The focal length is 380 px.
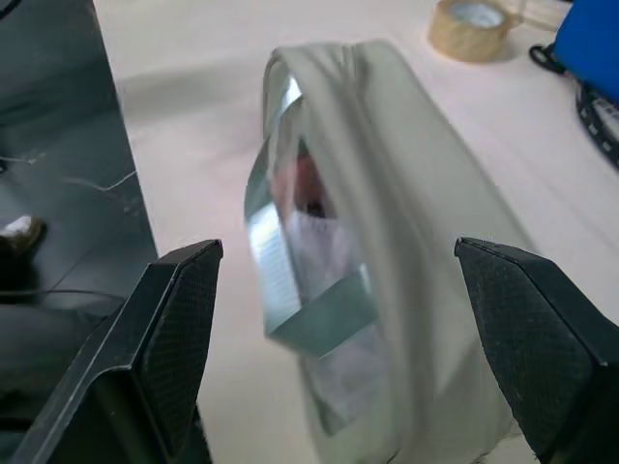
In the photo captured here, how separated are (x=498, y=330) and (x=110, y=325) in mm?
77

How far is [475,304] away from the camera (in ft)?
0.309

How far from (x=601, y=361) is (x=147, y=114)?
0.413 m

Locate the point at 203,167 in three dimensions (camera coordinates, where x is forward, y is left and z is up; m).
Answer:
(0.352, 0.093, 0.059)

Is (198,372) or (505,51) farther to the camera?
(505,51)

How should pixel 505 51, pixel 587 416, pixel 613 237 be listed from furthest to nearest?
1. pixel 505 51
2. pixel 613 237
3. pixel 587 416

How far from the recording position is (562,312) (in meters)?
0.064

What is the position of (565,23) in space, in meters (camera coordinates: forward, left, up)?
(0.395, -0.274, 0.219)

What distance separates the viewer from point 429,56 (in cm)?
48.4

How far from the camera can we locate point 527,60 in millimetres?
497

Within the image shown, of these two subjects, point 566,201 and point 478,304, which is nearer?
point 478,304

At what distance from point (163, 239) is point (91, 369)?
25.6 cm

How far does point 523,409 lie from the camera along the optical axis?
7.3 centimetres

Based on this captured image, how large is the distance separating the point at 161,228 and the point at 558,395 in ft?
0.957

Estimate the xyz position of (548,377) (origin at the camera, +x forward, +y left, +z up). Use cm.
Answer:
(6.6, -4.3, -2.6)

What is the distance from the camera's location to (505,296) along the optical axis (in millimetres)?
79

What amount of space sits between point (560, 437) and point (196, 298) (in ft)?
0.234

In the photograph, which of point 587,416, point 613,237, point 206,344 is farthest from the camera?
point 613,237

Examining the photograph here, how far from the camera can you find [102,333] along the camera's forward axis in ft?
0.204

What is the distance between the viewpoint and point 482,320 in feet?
0.296

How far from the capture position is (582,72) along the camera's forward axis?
15.92 inches

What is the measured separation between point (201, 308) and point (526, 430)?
0.230 feet

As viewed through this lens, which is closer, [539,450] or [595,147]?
[539,450]
